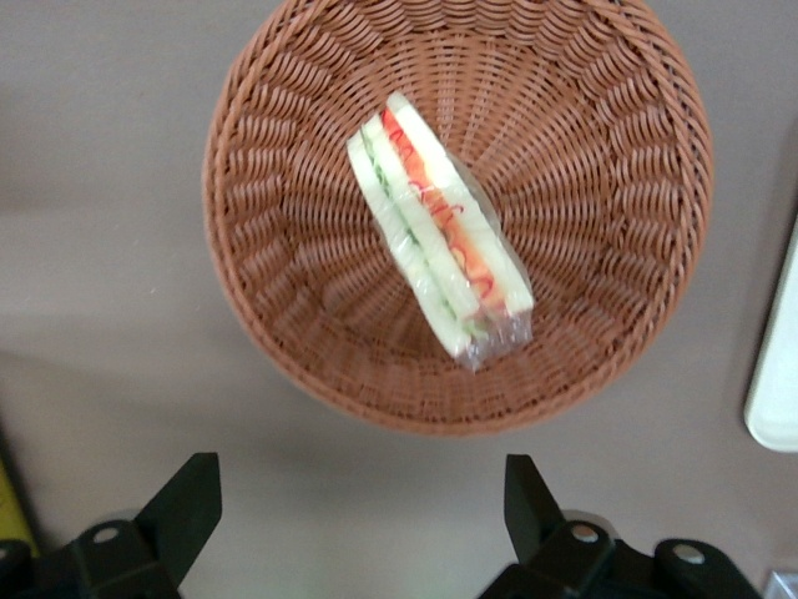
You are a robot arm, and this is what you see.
- Which way to the basket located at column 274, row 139 from the tool tip, left or right?
- Left
- Do you need to move left to be aligned with the sandwich? (Y/N)
- N
- Vertical offset of the sandwich w.r.t. gripper axis, tool frame. Use cm.
- 7.5 cm up
- From the camera's perspective on the wrist, up or down to point at the basket?
- Up
- how far ahead along the gripper direction is the sandwich
Use cm.
- 9.0 cm
